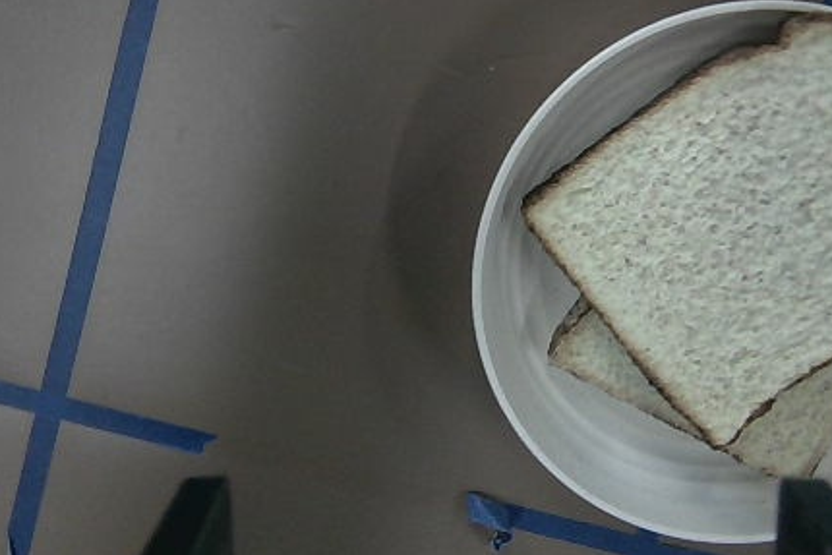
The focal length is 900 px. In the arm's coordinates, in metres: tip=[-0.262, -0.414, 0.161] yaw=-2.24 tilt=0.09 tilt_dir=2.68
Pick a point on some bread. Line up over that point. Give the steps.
Bread: pixel (776, 209)
Going straight down, the gripper lands at: (452, 245)
Gap right in the image ~ 0.108 m
Gap up in the image ~ 0.018 m
Image right, in the arm's axes = (cos(yaw), sin(yaw)) = (cos(-2.24), sin(-2.24)) = (-0.620, -0.784)
Image up, in the arm's axes = (-sin(yaw), cos(yaw)) = (0.784, -0.620)
Move = gap right * image right + gap up * image up = 0.108 * (-0.620, -0.784) + 0.018 * (0.784, -0.620) = (-0.053, -0.096) m
Goal = tip + move = (-0.262, -0.414) + (-0.053, -0.096) = (-0.315, -0.510) m
Distance to move = sqrt((-0.053)**2 + (-0.096)**2) = 0.110 m
Lined up before moving (within 0.02 m)? 0.110 >= 0.02, so no
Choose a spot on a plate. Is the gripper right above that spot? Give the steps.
Plate: pixel (651, 476)
Going straight down, the gripper lands at: (452, 245)
Gap right in the image ~ 0.073 m
Gap up in the image ~ -0.086 m
Image right, in the arm's axes = (cos(yaw), sin(yaw)) = (cos(-2.24), sin(-2.24)) = (-0.620, -0.784)
Image up, in the arm's axes = (-sin(yaw), cos(yaw)) = (0.784, -0.620)
Move = gap right * image right + gap up * image up = 0.073 * (-0.620, -0.784) + (-0.086) * (0.784, -0.620) = (-0.113, -0.004) m
Goal = tip + move = (-0.262, -0.414) + (-0.113, -0.004) = (-0.375, -0.418) m
Distance to move = sqrt((-0.113)**2 + (-0.004)**2) = 0.113 m
Lined up (within 0.02 m)? 0.113 >= 0.02, so no
